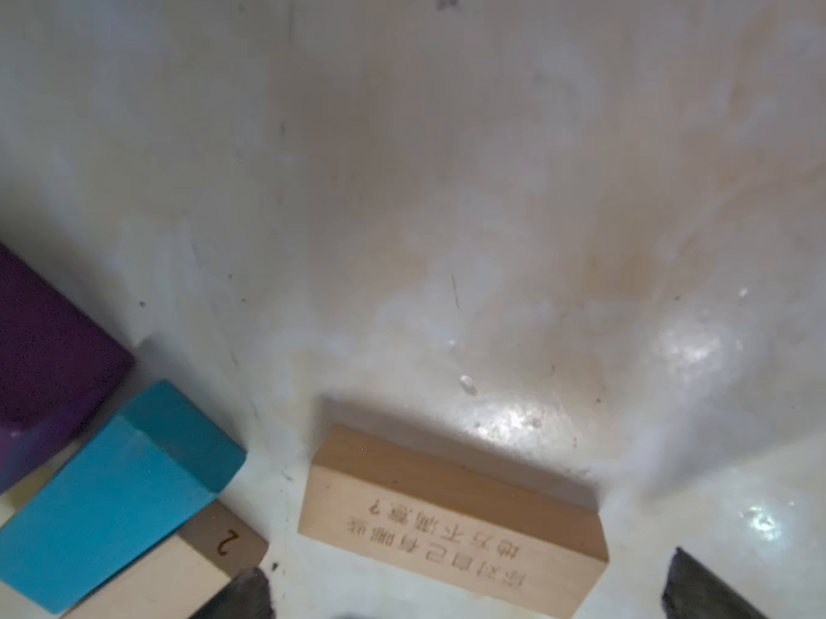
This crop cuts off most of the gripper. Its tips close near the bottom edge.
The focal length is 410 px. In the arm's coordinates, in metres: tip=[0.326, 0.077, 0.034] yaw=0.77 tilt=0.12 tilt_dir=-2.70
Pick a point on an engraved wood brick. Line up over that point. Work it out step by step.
Engraved wood brick: at (400, 507)
Going straight down, the gripper lands at: (477, 553)
Gap right in the picture ~ -0.019 m
Gap up in the picture ~ 0.012 m
Picture right, in the arm's axes = (cos(yaw), sin(yaw)) = (cos(0.77), sin(0.77)) = (0.718, 0.696)
Picture up, in the arm's axes = (-sin(yaw), cos(yaw)) = (-0.696, 0.718)
Move = gap right * picture right + gap up * picture up = -0.019 * (0.718, 0.696) + 0.012 * (-0.696, 0.718) = (-0.022, -0.005) m
Goal = tip + move = (0.326, 0.077) + (-0.022, -0.005) = (0.304, 0.072) m
Distance to move = sqrt((-0.022)**2 + (-0.005)**2) = 0.023 m
Lined up already (within 0.02 m)? 0.023 >= 0.02, so no
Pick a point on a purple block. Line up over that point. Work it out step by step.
Purple block: at (9, 367)
Going straight down, the gripper lands at: (477, 553)
Gap right in the picture ~ -0.098 m
Gap up in the picture ~ 0.047 m
Picture right, in the arm's axes = (cos(yaw), sin(yaw)) = (cos(0.77), sin(0.77)) = (0.718, 0.696)
Picture up, in the arm's axes = (-sin(yaw), cos(yaw)) = (-0.696, 0.718)
Move = gap right * picture right + gap up * picture up = -0.098 * (0.718, 0.696) + 0.047 * (-0.696, 0.718) = (-0.103, -0.034) m
Goal = tip + move = (0.326, 0.077) + (-0.103, -0.034) = (0.223, 0.043) m
Distance to move = sqrt((-0.103)**2 + (-0.034)**2) = 0.108 m
Lined up already (within 0.02 m)? 0.108 >= 0.02, so no
